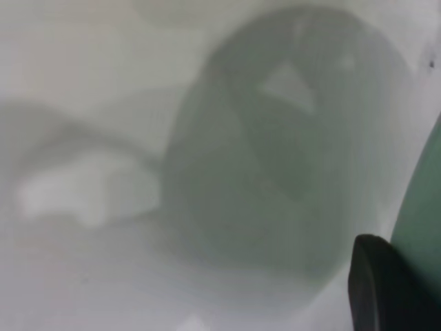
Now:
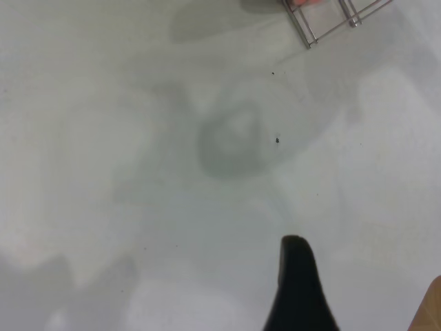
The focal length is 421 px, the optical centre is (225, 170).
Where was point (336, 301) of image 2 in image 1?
out of view
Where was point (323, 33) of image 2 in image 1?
out of view
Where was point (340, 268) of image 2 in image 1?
out of view
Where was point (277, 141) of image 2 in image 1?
[429, 65]
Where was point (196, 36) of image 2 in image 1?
out of view
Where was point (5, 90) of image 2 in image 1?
out of view
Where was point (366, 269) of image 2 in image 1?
out of view
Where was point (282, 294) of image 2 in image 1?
on the gripper
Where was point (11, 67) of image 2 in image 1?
out of view
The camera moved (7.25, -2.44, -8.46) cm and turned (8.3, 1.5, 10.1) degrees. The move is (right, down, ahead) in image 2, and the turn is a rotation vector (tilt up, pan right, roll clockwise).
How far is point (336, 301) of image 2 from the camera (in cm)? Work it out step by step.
In image 1: out of view, so can't triangulate
Estimated depth: about 39.4 cm
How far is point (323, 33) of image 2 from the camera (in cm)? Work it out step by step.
In image 1: out of view, so can't triangulate
Estimated depth: about 45.6 cm
